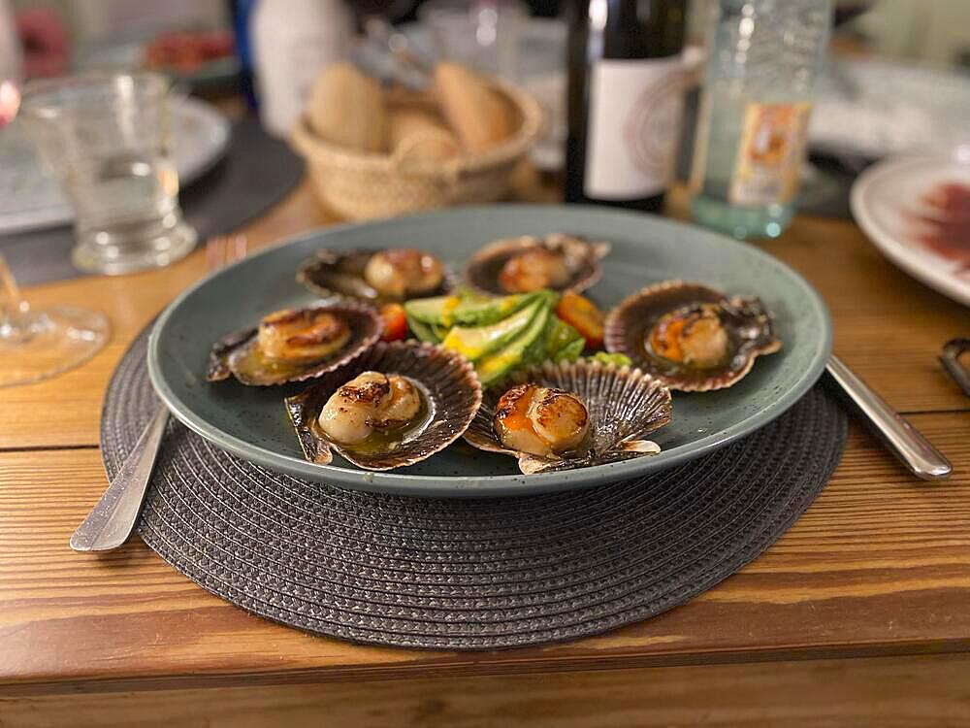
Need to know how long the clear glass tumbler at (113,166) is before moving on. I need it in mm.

133 millimetres

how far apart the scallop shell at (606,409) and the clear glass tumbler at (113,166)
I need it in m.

0.395 metres

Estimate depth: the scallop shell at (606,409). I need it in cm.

50.8 centimetres

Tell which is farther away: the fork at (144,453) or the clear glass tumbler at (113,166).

The clear glass tumbler

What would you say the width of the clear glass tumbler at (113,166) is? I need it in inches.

2.9 inches

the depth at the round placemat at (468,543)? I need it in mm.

456 millimetres

